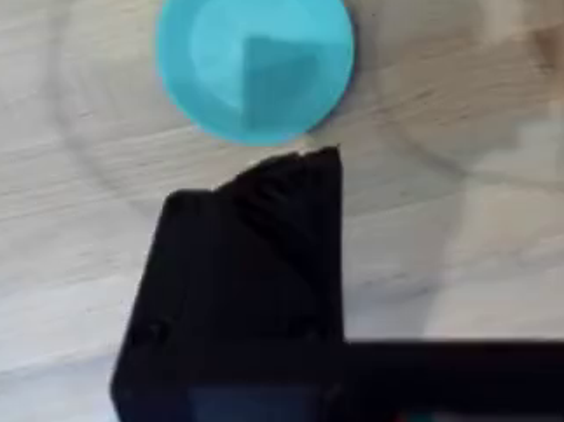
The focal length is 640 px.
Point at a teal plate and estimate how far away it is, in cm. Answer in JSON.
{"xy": [257, 42], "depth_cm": 37.3}
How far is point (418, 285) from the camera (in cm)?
42.0
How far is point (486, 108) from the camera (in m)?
0.398
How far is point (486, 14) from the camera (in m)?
0.386
